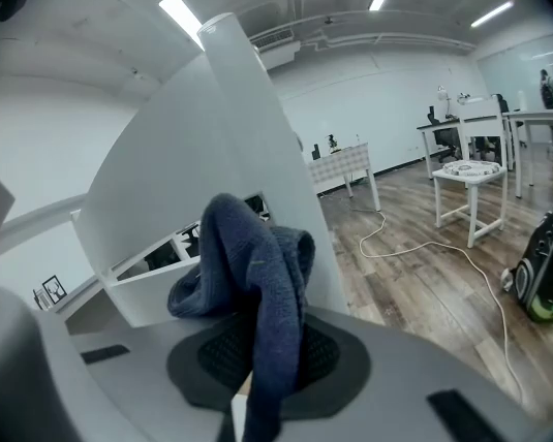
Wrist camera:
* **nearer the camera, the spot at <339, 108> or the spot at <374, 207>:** The spot at <374, 207>
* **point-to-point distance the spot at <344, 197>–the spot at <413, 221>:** 1.38 m
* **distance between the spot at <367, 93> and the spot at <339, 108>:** 0.71 m
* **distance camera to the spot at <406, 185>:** 1.84 m
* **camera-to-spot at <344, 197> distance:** 2.43 m
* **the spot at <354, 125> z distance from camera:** 2.65 m
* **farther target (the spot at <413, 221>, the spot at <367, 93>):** The spot at <367, 93>
